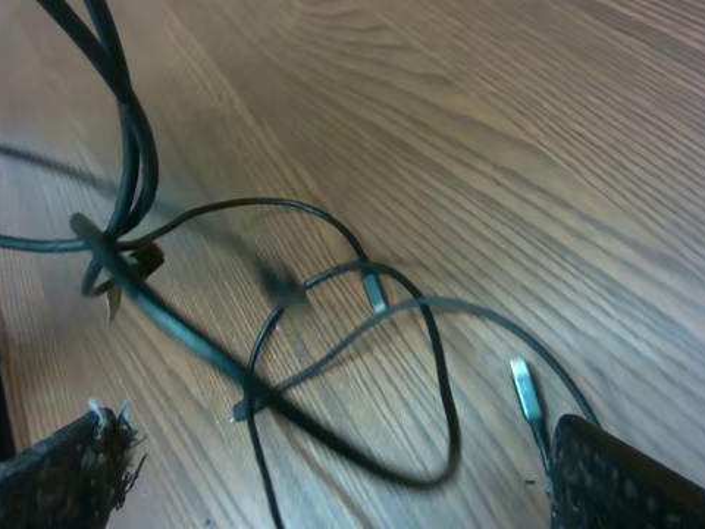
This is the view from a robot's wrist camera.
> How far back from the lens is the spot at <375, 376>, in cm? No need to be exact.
30 centimeters
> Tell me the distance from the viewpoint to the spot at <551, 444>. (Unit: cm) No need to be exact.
24 centimeters
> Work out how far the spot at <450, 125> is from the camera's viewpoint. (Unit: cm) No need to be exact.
32 centimeters
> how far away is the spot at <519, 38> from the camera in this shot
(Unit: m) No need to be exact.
0.31 meters
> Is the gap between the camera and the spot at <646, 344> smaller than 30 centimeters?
yes
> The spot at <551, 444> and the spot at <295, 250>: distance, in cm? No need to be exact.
20 centimeters
